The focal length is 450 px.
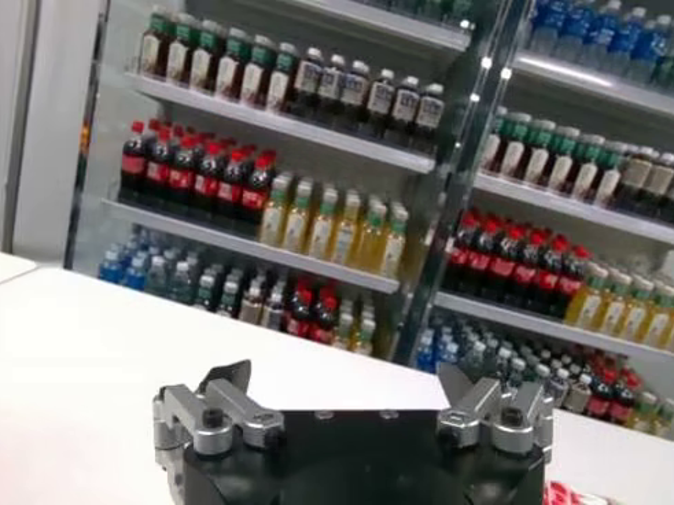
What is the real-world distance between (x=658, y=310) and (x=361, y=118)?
1.06 m

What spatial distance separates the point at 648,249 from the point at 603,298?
0.50 m

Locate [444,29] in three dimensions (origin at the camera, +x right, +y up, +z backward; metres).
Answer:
(0.290, 0.605, -1.245)

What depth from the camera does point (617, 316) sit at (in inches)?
54.63

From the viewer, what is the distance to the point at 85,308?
51.2 cm

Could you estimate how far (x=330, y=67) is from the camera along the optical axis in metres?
1.28

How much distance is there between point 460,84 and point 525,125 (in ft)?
0.77

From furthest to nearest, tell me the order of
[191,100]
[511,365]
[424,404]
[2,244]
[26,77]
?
[2,244] > [26,77] > [511,365] > [191,100] > [424,404]

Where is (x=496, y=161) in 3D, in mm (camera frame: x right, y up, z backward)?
(462, 265, -1337)

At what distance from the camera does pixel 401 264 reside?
134.8 centimetres

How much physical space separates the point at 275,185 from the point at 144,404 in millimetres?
966

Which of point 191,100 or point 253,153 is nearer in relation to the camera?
point 191,100

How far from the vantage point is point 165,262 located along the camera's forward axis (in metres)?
1.33

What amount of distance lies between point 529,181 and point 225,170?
34.77 inches

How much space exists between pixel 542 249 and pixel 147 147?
3.937ft

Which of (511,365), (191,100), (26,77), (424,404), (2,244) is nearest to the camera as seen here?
(424,404)

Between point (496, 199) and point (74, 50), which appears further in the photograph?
point (74, 50)

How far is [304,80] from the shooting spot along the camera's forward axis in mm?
1268

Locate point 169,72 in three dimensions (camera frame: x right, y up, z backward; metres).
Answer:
(-0.472, 0.507, -1.259)

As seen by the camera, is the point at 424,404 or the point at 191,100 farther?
the point at 191,100

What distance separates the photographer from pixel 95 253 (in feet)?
4.66

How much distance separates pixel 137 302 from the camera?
1.835 feet

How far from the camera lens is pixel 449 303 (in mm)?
1342
